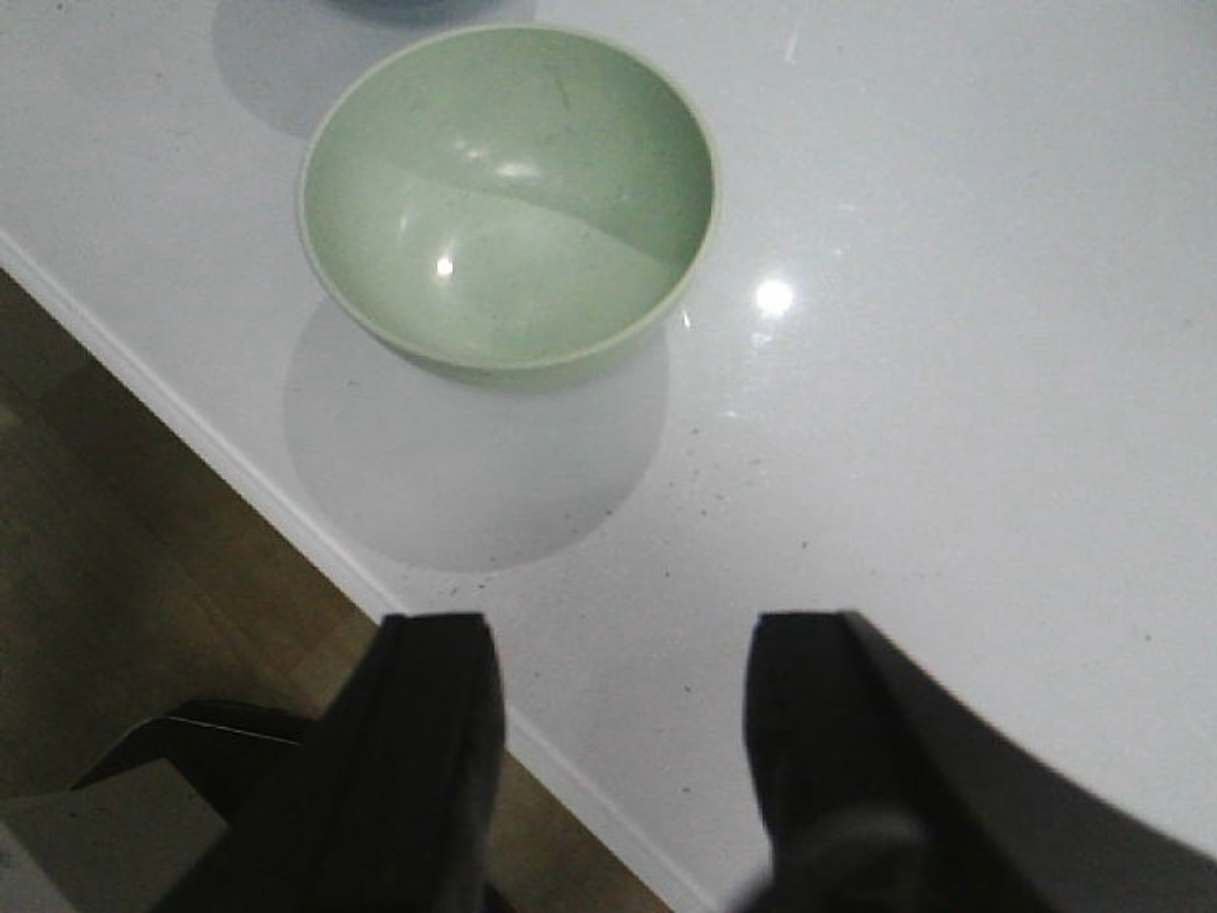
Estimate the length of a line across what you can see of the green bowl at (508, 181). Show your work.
Actual size ≈ 12.8 cm
Edge pixels: (299, 203), (714, 203)
Size in the image = 714 - 299 = 415 px
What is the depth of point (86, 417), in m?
1.126
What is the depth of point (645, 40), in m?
0.402
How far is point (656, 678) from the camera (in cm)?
28.9
